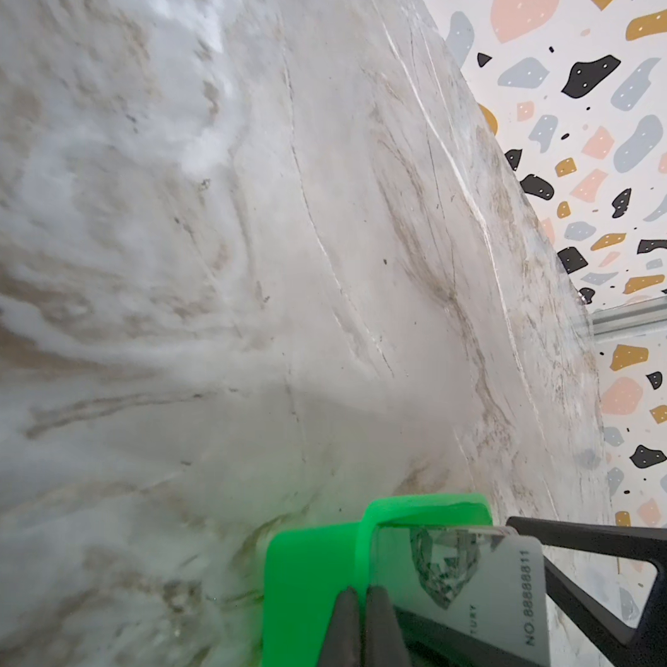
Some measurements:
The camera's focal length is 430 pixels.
> remaining TCP advance to the white VIP card at (437, 578) in metres?
0.014 m
> remaining TCP advance to the green tray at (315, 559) in metres?
0.015 m
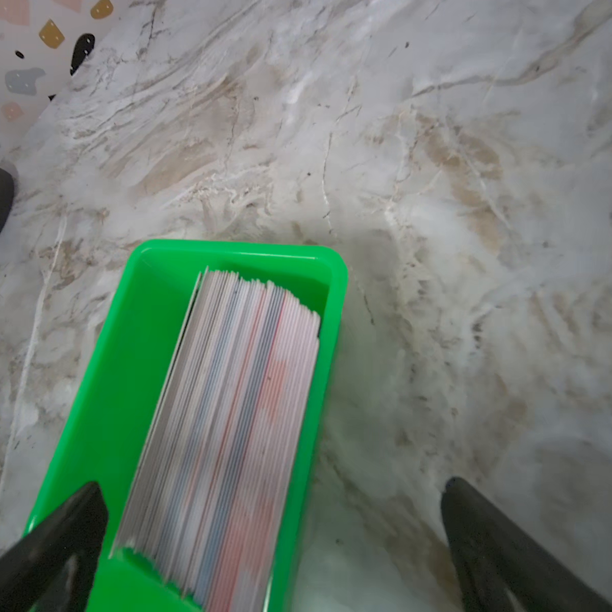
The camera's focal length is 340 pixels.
> remaining TCP advance to the green tray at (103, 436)?
(A) 0.077 m
(B) 0.036 m
(C) 0.165 m
(D) 0.353 m
B
